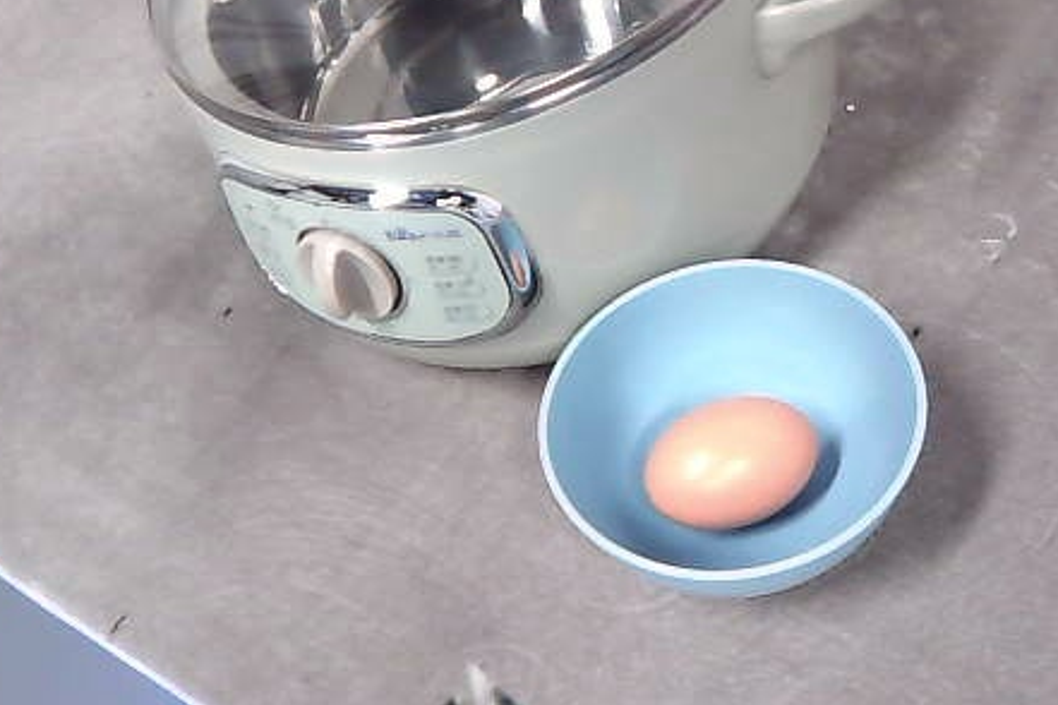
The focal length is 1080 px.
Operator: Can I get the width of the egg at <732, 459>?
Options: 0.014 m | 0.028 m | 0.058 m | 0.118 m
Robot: 0.058 m
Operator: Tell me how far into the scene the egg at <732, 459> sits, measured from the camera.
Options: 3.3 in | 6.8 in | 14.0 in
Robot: 14.0 in
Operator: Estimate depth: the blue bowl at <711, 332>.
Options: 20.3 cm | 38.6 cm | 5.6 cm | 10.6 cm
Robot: 38.6 cm
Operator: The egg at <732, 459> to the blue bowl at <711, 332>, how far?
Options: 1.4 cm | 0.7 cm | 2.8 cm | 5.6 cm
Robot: 5.6 cm
